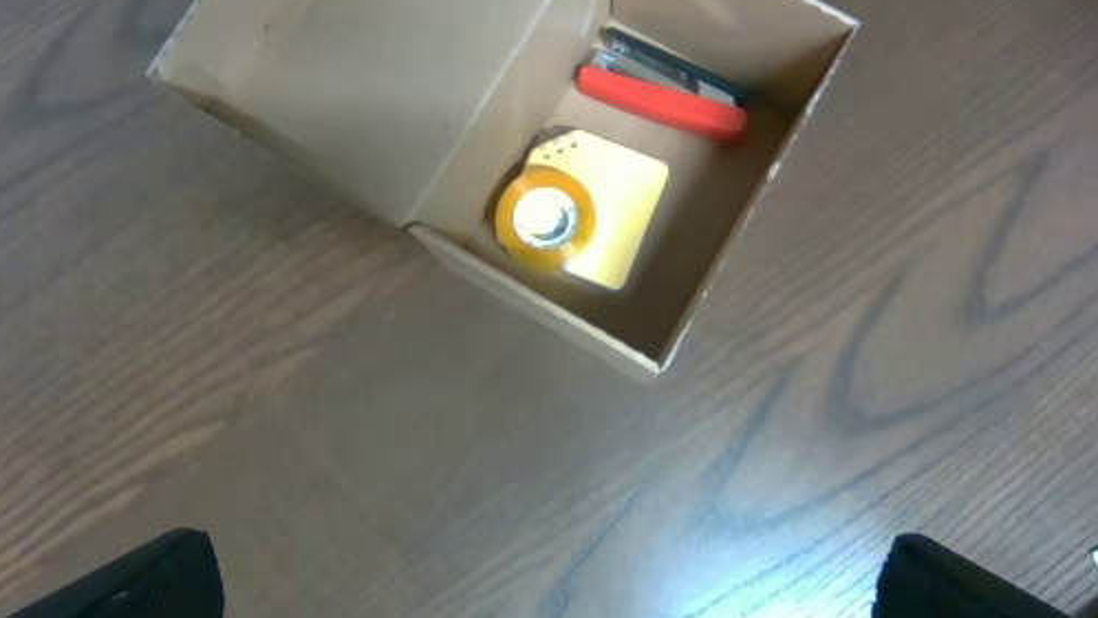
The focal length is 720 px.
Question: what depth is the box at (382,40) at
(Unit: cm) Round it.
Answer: Around 35cm.

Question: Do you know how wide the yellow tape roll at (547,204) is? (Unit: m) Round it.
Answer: Around 0.05m.

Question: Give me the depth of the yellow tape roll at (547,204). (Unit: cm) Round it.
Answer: Around 40cm.

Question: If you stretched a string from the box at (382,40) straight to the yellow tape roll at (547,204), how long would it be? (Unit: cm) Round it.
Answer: Around 12cm.

